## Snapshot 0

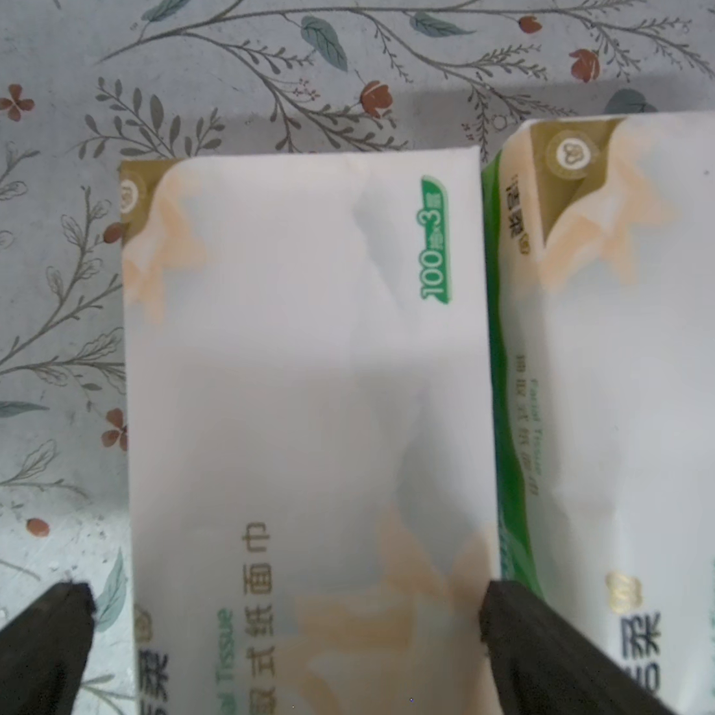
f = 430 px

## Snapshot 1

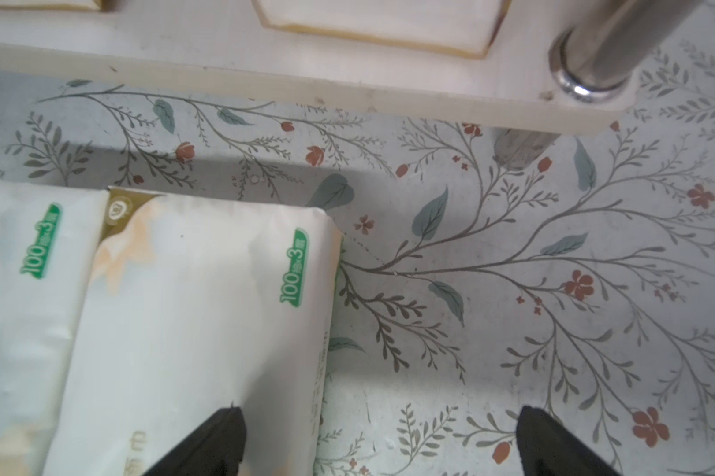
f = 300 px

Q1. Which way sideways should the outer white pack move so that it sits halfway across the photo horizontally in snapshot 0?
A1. Left.

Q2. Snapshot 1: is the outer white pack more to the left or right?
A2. Left.

